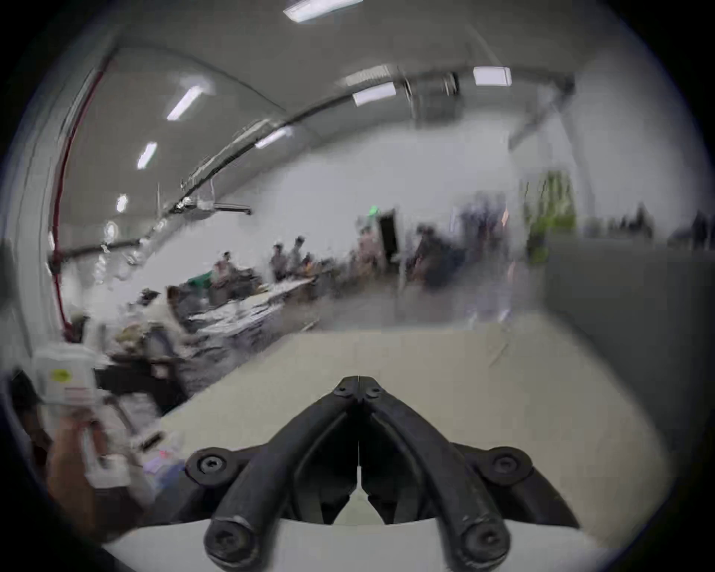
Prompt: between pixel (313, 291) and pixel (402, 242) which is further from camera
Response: Of the two, pixel (313, 291) and pixel (402, 242), the farther is pixel (402, 242).

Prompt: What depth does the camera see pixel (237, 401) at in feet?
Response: Pixel (237, 401) is at a depth of 2.8 ft.

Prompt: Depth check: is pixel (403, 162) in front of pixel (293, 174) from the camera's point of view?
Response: Yes

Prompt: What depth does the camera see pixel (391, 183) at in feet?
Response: From the look of it, pixel (391, 183) is 21.8 ft from the camera.

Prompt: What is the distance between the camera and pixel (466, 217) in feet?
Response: From the lens, pixel (466, 217) is about 20.3 ft away.

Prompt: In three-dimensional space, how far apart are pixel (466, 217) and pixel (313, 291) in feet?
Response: Measured in 3D, the distance from pixel (466, 217) to pixel (313, 291) is 17.7 ft.

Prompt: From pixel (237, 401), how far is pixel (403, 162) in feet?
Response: A string stretched from pixel (237, 401) to pixel (403, 162) would measure 25.1 ft.

